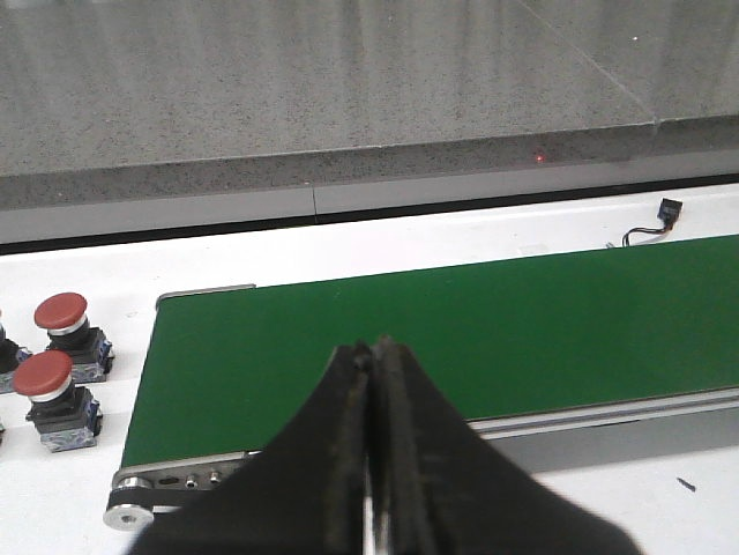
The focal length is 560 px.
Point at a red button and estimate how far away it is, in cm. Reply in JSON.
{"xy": [62, 309], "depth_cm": 44.3}
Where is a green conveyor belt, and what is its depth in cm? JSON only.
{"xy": [552, 332], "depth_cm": 41.1}
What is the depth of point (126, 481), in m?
0.333
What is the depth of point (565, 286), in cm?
44.9
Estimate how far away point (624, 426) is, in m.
0.428
